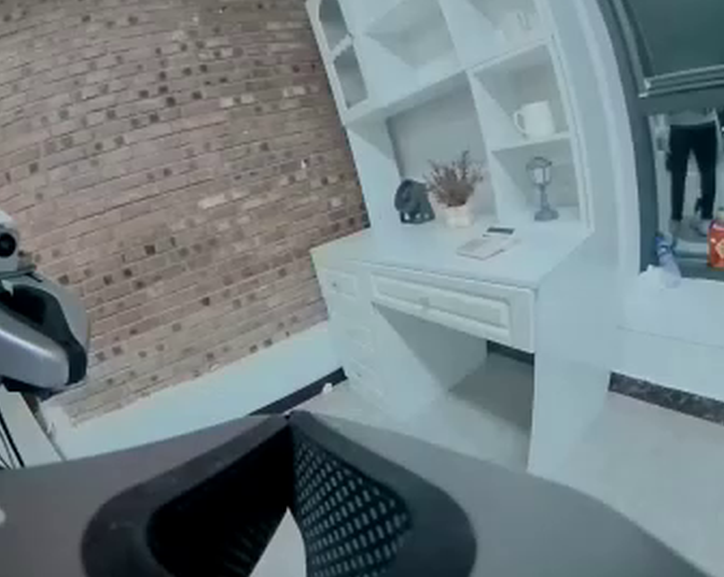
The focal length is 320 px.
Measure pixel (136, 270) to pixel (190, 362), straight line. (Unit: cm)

48.5

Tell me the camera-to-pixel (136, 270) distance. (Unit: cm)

112.5

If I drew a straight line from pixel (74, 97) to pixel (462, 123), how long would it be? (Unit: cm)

162.3

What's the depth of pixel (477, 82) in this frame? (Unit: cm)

89.8

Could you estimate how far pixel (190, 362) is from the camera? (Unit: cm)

132.0

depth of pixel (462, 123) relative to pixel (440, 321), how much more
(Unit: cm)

36.9

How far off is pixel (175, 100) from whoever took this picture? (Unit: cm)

109.1

